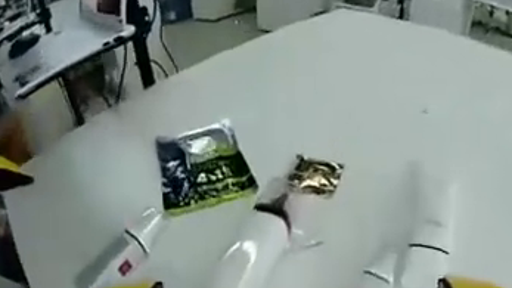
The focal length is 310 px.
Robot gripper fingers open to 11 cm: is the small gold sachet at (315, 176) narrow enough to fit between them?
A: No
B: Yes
B

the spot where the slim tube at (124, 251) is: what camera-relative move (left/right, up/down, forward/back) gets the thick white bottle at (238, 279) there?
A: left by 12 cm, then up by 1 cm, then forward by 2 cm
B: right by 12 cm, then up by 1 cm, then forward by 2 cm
A

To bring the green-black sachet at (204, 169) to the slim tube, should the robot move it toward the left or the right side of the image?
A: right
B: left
B

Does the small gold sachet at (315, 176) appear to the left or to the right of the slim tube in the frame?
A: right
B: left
A

